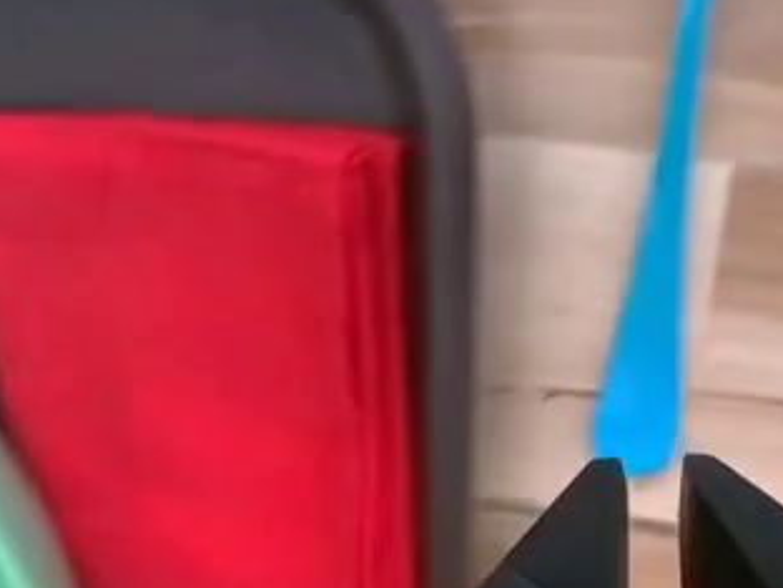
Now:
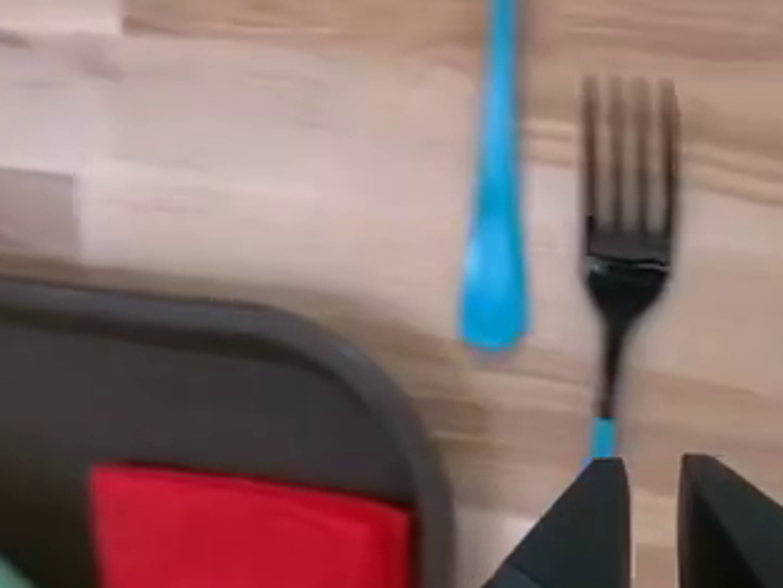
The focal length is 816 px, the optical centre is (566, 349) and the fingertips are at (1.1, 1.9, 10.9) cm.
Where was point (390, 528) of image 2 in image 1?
[383, 161]
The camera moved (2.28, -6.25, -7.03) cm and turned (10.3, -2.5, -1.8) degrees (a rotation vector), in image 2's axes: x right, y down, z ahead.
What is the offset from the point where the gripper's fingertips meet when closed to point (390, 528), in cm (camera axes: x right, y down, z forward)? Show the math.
Match in image 1: (383, 161)
Lens distortion: small
With the camera's turn undone = (383, 161) rotated by (-10.3, 2.5, 1.8) degrees = (428, 307)
Shift in y = 307 - 528 = -221 px
Pixels from centre = 307 - 349 = -42 px
Depth = (focal length · move down - pixels from centre · move ahead) / shift = (816 · (-6.25) - (-42) · (-7.03)) / (-221) = (-5100 - 295.26) / (-221) = -5395.26 / (-221) = 24.4 cm
Right of the camera = (x - centre x) · depth / focal length = (390 - 566) · 24.4 / 816 = -5.3 cm
Down from the camera = (y - centre y) · depth / focal length = (528 - 349) · 24.4 / 816 = 5.4 cm
From the fingertips = (right, down, depth) - fingertips = (-5.3, 5.4, 24.4) - (1.1, 1.9, 10.9) = (-6.4, 3.5, 13.5) cm
Between the fingers? no
